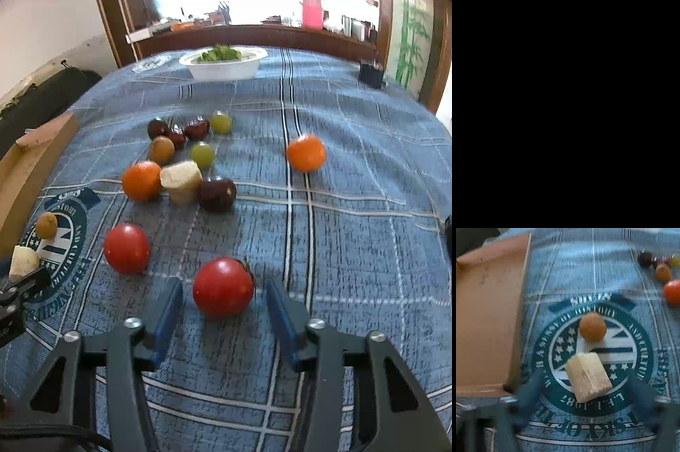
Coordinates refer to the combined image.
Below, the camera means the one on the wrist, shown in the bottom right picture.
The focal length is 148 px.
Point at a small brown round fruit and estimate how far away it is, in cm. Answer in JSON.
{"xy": [593, 326], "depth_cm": 13.3}
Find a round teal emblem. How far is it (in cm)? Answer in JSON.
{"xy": [638, 352], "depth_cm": 13.6}
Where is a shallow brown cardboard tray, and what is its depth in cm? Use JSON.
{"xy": [468, 313], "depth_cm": 16.7}
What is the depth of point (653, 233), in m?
0.281
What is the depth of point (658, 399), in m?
0.072
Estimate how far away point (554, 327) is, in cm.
15.2
